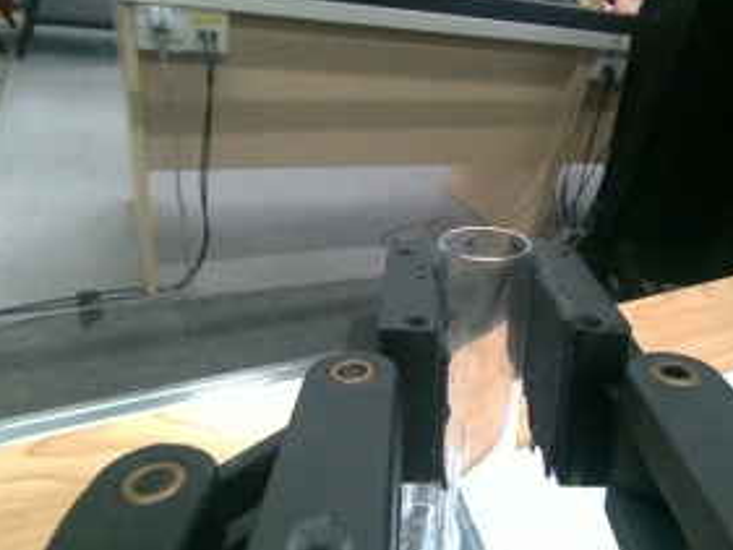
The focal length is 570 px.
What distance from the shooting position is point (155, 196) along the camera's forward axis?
5.036ft

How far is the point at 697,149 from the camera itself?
3.986ft

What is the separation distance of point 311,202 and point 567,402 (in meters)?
2.024

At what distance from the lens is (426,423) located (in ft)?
0.265

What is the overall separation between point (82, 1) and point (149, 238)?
99.21 inches

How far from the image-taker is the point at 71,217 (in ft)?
5.890

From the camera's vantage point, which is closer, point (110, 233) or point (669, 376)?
point (669, 376)

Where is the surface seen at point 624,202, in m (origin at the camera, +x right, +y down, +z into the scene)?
(0.625, -0.177, 1.317)

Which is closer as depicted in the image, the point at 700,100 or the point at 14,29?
the point at 700,100

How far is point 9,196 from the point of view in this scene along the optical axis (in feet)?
6.096

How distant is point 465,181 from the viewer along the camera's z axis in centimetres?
214.9

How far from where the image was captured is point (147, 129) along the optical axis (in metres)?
1.282

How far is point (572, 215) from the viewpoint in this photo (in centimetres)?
176.1

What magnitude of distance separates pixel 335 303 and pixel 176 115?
599 mm

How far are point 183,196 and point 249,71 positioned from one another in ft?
1.404

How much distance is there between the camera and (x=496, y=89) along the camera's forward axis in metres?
1.541

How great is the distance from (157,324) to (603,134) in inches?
53.96

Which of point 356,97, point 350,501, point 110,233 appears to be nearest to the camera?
point 350,501

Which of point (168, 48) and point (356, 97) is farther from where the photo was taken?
point (356, 97)

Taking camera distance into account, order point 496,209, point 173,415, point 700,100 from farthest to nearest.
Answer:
point 496,209 > point 700,100 > point 173,415

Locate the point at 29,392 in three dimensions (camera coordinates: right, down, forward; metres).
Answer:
(-0.666, 0.235, 1.186)

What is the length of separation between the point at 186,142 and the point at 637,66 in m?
1.037

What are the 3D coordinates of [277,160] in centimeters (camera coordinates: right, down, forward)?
(-21.7, -28.6, 144.1)
